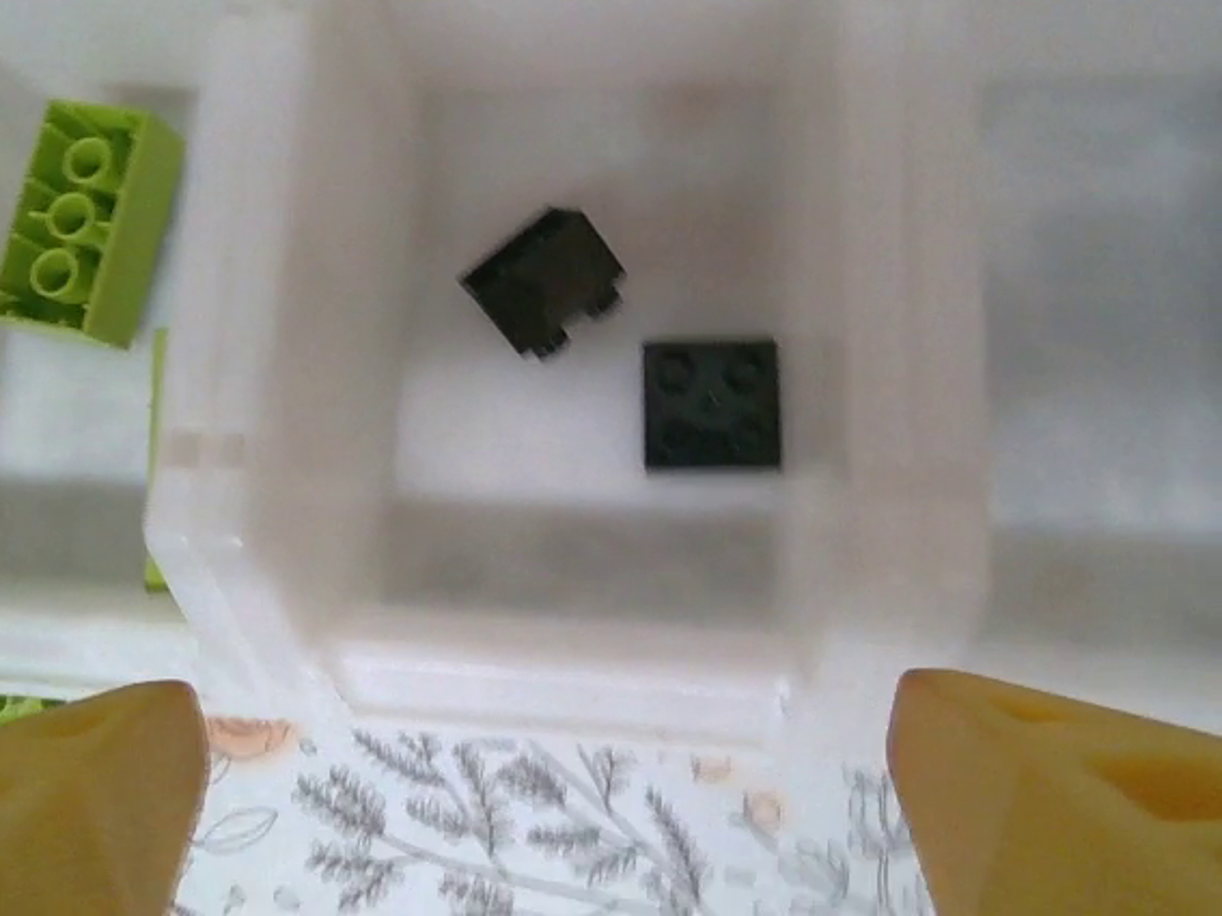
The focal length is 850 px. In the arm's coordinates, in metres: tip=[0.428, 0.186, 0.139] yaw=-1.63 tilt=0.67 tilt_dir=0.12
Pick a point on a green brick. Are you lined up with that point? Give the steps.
Green brick: at (74, 274)
Spot straight below the gripper: (599, 659)
Gap right in the picture: about -0.137 m
Gap up in the picture: about 0.096 m
Picture right, in the arm's axes = (cos(yaw), sin(yaw)) = (cos(-1.63), sin(-1.63)) = (-0.059, -0.998)
Picture up, in the arm's axes = (-sin(yaw), cos(yaw)) = (0.998, -0.059)
Move = gap right * picture right + gap up * picture up = -0.137 * (-0.059, -0.998) + 0.096 * (0.998, -0.059) = (0.104, 0.131) m
New position = tip + move = (0.428, 0.186) + (0.104, 0.131) = (0.532, 0.317) m
Distance to move = sqrt(0.104^2 + 0.131^2) = 0.167 m
Lined up (within 0.02 m)? 0.167 >= 0.02, so no
